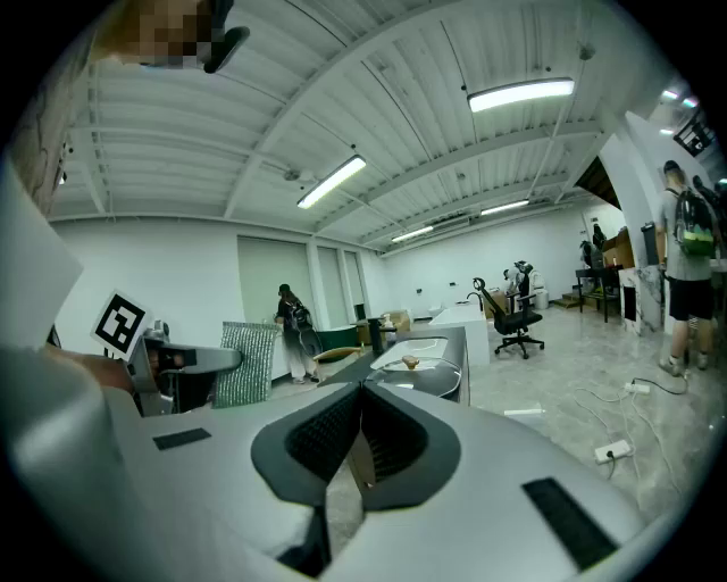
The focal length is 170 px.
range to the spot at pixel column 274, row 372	2.3 m.
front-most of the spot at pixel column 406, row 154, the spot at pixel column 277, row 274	The spot at pixel column 406, row 154.
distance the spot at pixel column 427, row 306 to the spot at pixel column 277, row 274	4.2 m.
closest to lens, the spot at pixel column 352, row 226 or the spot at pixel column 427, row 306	The spot at pixel column 352, row 226.
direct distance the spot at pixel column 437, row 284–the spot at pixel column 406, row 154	3.7 m.
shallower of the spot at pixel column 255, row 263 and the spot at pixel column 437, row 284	The spot at pixel column 255, row 263.
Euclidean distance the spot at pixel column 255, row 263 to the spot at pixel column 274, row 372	1.9 m.
